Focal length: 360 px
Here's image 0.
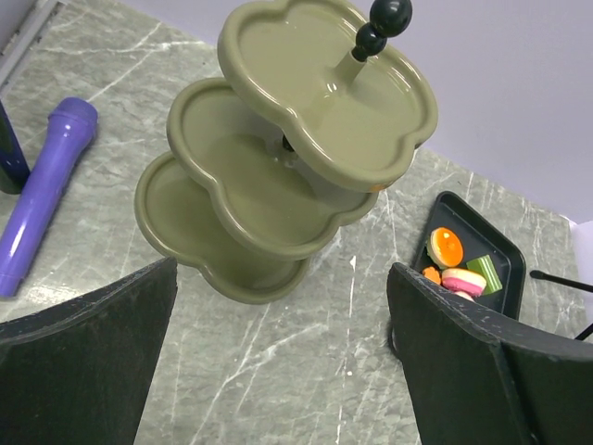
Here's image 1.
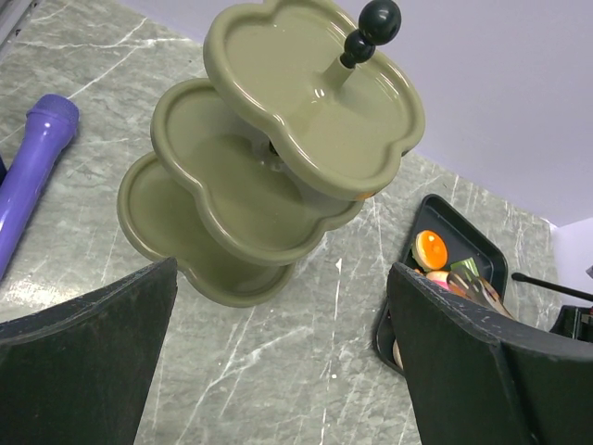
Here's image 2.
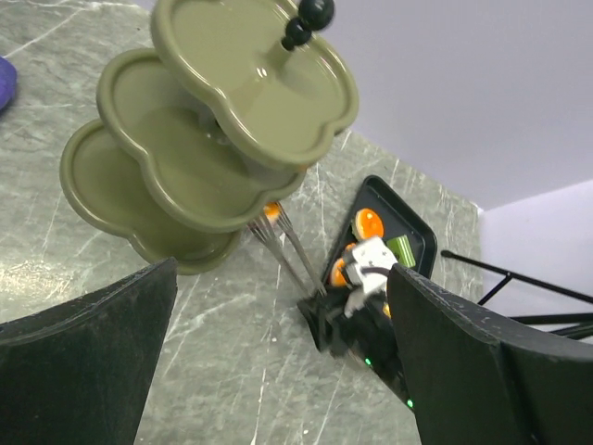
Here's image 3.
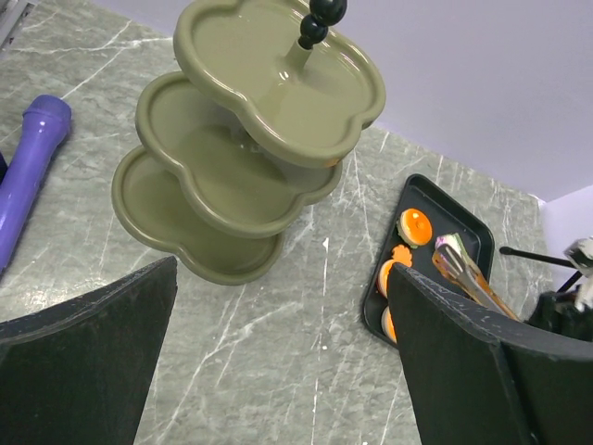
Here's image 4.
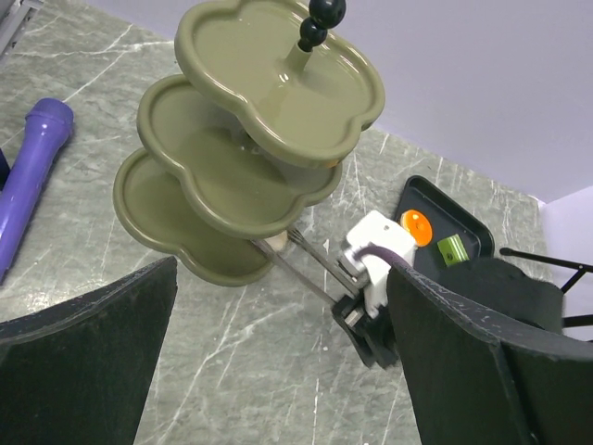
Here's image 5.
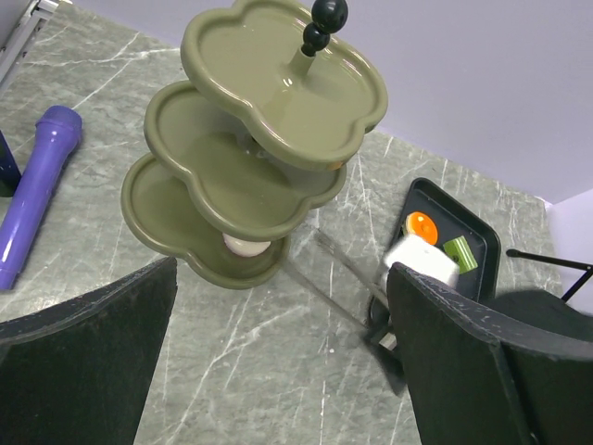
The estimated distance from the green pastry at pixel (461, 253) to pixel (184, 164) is 21 in.
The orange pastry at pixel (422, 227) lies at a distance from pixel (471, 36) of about 13 in.
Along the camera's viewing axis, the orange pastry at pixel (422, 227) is 26 in out.
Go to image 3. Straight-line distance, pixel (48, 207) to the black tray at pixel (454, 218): 28 in.
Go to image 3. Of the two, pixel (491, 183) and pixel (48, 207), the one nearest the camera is pixel (48, 207).
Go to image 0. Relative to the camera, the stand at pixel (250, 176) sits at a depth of 14 in.
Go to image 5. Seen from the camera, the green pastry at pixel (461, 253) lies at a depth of 27 in.
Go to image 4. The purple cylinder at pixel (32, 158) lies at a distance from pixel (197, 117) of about 8 in.
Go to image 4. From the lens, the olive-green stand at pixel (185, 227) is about 20 in away.
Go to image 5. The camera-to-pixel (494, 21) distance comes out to 21 in.
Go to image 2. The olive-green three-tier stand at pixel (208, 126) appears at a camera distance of 16 in.
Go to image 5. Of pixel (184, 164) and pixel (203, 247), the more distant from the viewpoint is pixel (203, 247).
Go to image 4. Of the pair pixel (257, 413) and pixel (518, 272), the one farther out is pixel (257, 413).
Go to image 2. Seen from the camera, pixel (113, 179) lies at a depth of 18 in.
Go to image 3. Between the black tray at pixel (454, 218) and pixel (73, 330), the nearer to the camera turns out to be pixel (73, 330).
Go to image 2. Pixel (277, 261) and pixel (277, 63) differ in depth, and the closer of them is pixel (277, 63).
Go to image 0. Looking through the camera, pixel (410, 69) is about 14 in away.
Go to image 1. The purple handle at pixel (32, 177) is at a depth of 15 in.
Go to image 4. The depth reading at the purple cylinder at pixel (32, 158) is 17 in.
